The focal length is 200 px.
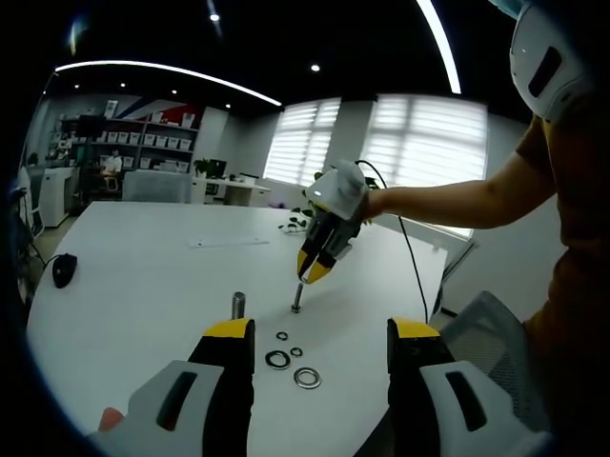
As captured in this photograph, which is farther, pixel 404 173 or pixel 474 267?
pixel 404 173

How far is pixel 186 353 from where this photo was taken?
192mm

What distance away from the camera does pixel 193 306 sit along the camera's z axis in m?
0.288

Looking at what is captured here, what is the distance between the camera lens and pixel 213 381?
0.050 m

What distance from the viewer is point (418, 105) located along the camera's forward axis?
74.45 inches

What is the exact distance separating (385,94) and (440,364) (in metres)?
3.019

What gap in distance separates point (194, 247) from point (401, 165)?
2279mm

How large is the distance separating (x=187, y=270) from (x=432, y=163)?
7.758 feet

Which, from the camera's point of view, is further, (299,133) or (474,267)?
(299,133)

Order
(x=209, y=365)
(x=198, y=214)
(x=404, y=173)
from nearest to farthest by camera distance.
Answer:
(x=209, y=365) → (x=198, y=214) → (x=404, y=173)

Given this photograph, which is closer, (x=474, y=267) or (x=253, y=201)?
(x=474, y=267)

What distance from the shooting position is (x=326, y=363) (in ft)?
0.839

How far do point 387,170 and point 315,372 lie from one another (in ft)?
7.847

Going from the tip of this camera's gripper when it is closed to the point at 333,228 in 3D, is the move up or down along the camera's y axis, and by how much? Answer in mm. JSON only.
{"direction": "up", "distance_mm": 68}

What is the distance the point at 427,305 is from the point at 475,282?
168.5 cm

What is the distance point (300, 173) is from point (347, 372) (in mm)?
3248

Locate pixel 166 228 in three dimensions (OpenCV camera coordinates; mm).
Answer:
(-519, -20, 572)

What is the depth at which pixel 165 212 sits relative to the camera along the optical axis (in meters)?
0.733

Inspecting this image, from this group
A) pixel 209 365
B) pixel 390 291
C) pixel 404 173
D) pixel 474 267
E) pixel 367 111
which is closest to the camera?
pixel 209 365

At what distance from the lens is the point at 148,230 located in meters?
0.501

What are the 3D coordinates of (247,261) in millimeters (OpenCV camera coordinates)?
(-185, 75, 536)

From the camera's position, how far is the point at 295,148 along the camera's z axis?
3.321m

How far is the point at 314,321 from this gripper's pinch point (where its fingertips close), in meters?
0.261

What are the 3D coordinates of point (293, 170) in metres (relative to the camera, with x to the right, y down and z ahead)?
(-0.361, -1.101, 3.360)

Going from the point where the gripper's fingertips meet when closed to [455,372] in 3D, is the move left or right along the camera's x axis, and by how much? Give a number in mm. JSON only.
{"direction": "right", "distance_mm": 50}

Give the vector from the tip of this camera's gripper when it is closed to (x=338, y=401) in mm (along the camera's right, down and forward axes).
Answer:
(28, 152, 73)

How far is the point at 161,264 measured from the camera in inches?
14.39
